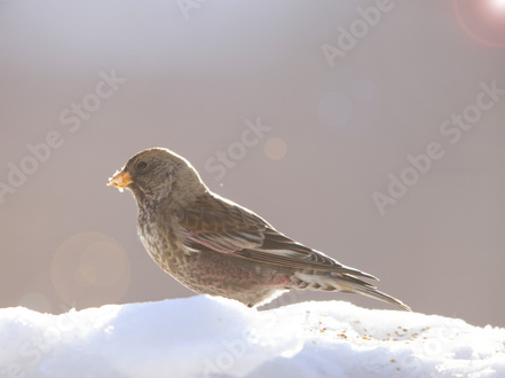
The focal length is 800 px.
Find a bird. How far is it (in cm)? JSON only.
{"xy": [225, 239], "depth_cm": 38.9}
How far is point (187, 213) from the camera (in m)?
0.394
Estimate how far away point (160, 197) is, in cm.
40.5
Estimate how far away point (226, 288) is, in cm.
38.3
